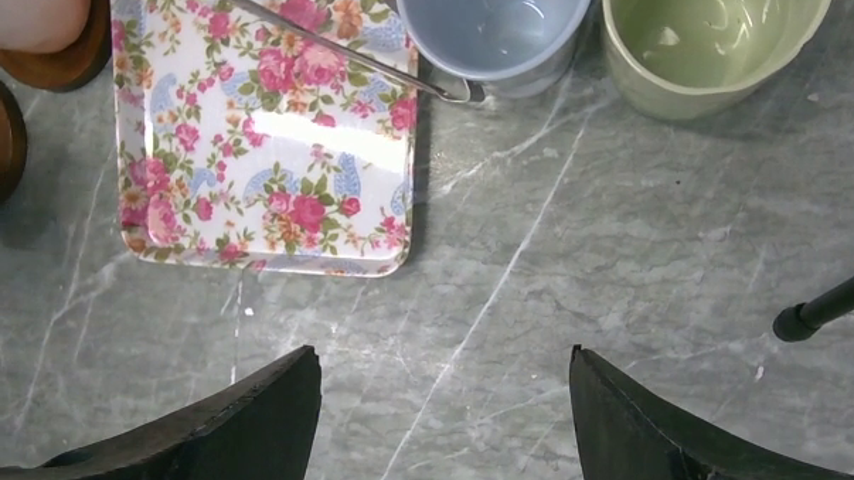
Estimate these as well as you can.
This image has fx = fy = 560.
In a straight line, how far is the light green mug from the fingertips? 26.1 cm.
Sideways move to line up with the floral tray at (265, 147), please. 12.7 cm left.
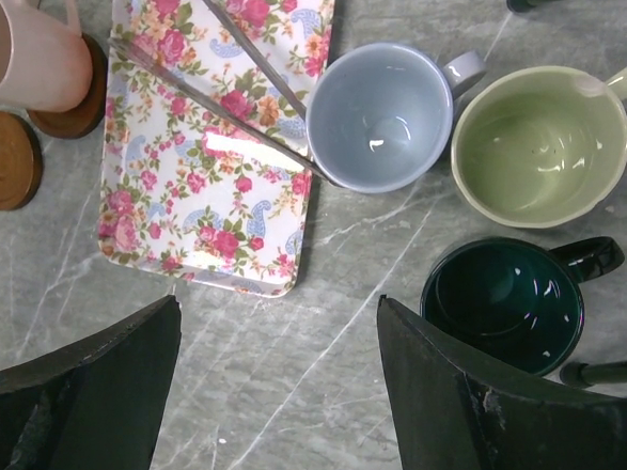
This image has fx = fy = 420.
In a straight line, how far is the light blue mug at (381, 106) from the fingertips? 20.3 cm.
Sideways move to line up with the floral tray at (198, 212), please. 8.5 cm left.
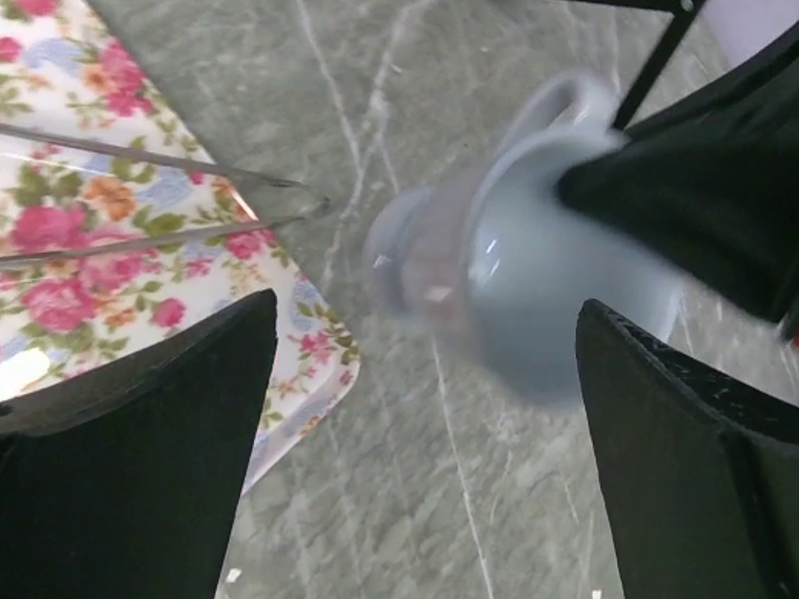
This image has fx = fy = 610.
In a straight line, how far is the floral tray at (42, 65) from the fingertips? 27.6 cm.
